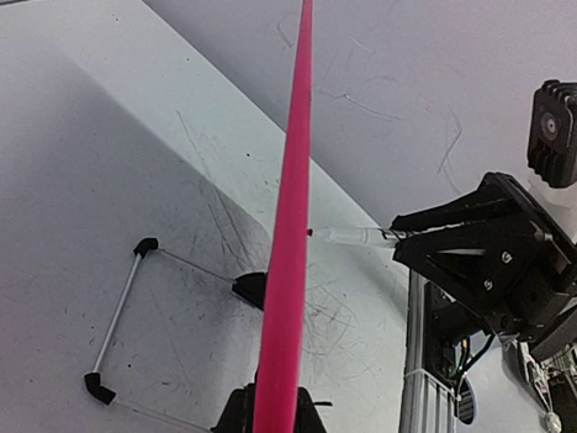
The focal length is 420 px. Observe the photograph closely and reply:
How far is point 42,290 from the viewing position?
0.891 feet

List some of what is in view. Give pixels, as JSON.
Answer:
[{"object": "marker", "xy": [355, 235]}]

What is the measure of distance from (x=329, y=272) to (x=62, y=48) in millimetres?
441

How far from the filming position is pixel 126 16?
1.859 feet

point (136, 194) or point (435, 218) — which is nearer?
point (435, 218)

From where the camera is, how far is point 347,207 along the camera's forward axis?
2.261ft

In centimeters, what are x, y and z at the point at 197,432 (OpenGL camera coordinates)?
(-6.9, -17.0, -29.5)

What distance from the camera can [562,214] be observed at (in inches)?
8.30

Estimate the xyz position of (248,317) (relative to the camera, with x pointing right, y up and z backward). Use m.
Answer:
(-0.039, -0.099, -0.404)

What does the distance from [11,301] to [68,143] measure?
0.176 meters

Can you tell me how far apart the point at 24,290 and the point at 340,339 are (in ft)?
1.139

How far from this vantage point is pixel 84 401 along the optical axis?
248 mm

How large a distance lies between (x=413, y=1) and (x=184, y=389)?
59.6 centimetres

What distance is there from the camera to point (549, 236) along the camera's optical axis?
20.9 cm

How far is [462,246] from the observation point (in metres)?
0.219

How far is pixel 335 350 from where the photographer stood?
1.518 ft

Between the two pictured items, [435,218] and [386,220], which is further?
[386,220]

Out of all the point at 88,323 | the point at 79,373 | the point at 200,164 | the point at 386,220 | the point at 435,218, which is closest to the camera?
the point at 435,218
